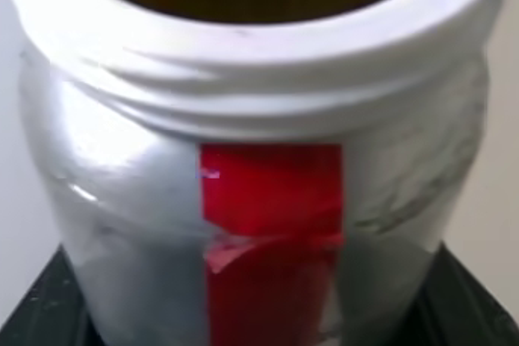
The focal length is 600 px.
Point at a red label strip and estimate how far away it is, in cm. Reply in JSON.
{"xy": [274, 195], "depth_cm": 5.6}
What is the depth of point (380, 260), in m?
0.066
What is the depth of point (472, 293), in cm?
8.6
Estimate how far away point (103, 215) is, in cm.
6.2
